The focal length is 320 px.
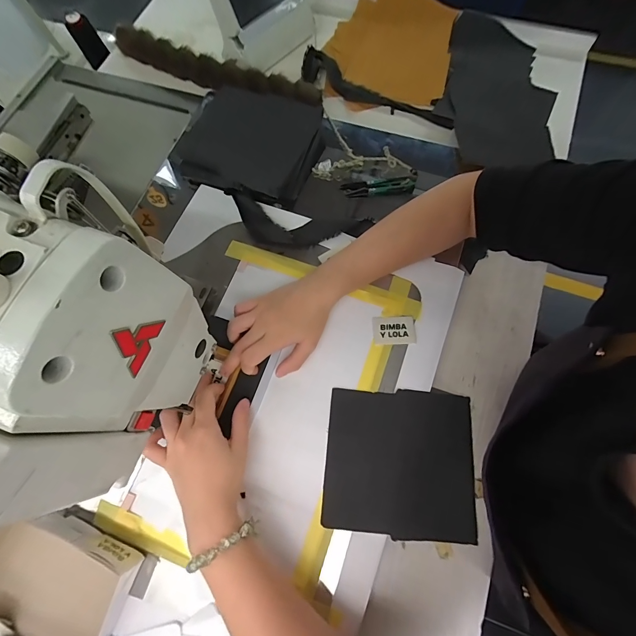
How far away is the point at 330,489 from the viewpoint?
35.0 centimetres

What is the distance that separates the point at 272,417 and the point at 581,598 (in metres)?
0.28

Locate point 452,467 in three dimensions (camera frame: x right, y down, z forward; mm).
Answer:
(151, 167, 363)

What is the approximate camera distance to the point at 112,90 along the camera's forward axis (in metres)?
0.56

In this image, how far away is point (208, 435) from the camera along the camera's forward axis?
0.32m

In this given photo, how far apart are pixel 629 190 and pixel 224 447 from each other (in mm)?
401

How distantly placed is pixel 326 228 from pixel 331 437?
0.881 feet

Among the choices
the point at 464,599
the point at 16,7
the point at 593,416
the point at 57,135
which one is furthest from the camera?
the point at 16,7

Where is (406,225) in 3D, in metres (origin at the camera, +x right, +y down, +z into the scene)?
(0.104, -0.108, 0.380)

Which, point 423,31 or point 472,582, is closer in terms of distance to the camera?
point 472,582

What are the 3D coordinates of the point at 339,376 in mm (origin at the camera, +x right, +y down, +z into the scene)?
(25, 70, 384)

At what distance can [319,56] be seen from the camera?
531 mm

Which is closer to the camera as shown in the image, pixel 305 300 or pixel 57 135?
pixel 305 300

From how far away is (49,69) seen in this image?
575mm

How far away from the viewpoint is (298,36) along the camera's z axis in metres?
0.58

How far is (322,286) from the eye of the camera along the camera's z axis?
14.53 inches

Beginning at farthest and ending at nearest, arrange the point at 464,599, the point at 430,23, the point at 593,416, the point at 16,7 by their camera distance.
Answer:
the point at 16,7
the point at 430,23
the point at 464,599
the point at 593,416

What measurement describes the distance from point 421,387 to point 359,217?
0.786 ft

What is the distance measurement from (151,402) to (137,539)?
0.683 feet

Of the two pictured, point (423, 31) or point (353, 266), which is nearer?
point (353, 266)

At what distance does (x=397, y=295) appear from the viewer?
0.41 meters

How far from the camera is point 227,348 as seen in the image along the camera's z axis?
39.5 cm
